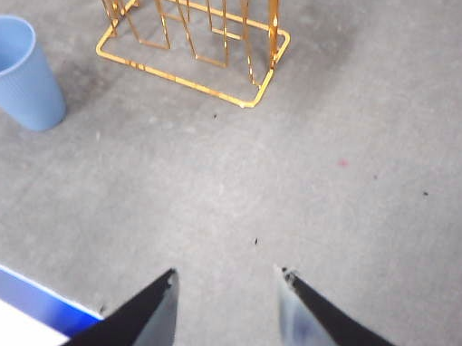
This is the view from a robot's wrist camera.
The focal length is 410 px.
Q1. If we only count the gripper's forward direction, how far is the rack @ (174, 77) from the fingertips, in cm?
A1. 41.2 centimeters.

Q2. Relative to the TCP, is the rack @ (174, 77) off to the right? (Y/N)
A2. N.

